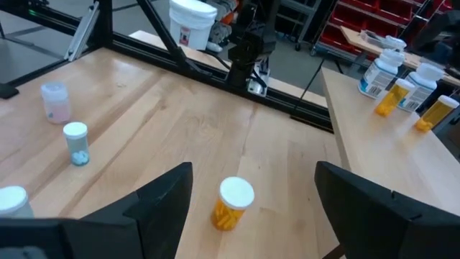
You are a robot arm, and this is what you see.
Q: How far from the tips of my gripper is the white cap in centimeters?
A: 18.0 cm, roughly.
